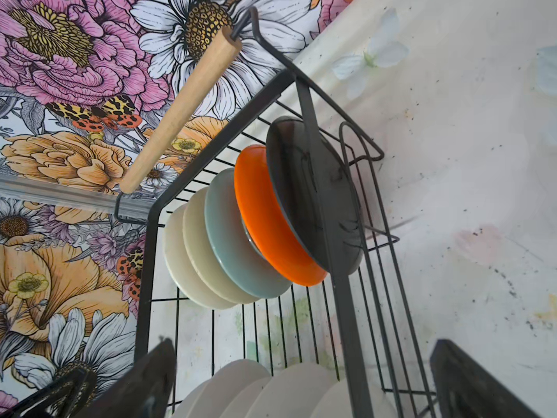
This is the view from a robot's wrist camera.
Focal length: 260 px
- With the camera held level facing south, which way from centre lies the wooden handle at pixel [180, 116], west or east?
- East.
- If I poke the wooden handle at pixel [180, 116] on its left side, will it slide toward the centre of the photo?
- Yes.
